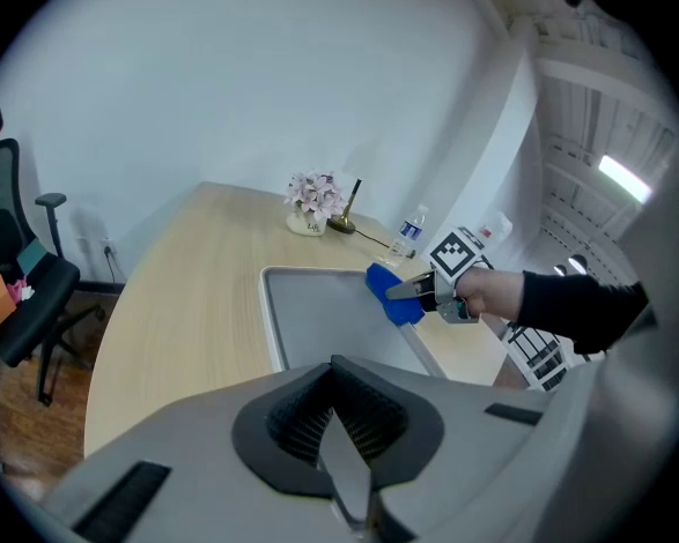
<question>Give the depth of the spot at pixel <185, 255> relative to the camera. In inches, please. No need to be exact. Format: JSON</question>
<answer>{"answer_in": 10}</answer>
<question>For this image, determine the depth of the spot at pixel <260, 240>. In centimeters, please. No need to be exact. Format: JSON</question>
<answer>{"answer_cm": 41}</answer>
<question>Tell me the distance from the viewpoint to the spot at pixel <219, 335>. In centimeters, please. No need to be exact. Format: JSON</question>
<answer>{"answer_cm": 20}</answer>
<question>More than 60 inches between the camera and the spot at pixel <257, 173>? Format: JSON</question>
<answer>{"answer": false}</answer>
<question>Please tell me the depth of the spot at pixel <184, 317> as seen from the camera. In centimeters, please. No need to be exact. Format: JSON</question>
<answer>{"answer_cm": 19}</answer>
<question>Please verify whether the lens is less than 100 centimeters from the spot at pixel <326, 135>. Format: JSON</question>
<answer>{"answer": true}</answer>
